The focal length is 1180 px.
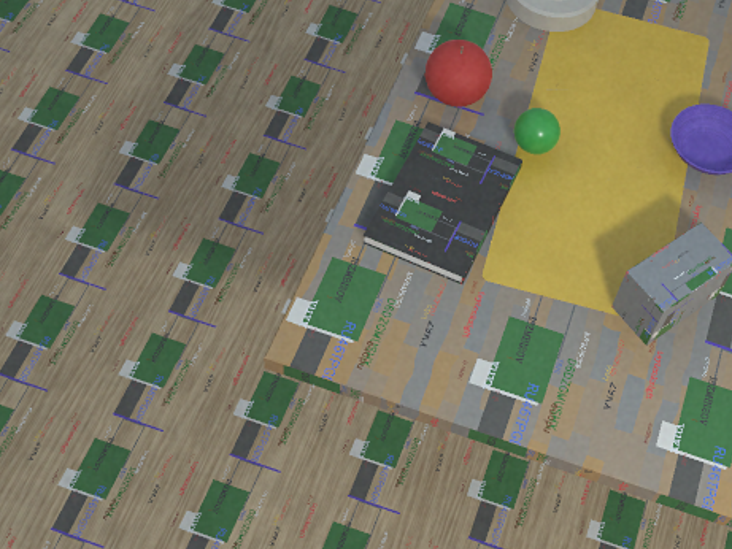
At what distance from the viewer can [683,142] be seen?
1449 mm

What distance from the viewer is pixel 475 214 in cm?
137.2

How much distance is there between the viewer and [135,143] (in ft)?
7.64

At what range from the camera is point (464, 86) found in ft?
4.65

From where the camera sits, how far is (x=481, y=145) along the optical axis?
1.42 metres

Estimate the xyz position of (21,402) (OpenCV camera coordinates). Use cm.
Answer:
(-57.2, 21.3, 205.5)

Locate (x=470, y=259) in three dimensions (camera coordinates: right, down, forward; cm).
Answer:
(11.9, -1.7, 134.1)

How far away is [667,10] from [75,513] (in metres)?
1.21

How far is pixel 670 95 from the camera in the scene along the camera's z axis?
4.901 ft

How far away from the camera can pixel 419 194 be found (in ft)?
4.54

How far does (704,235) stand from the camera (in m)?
1.29
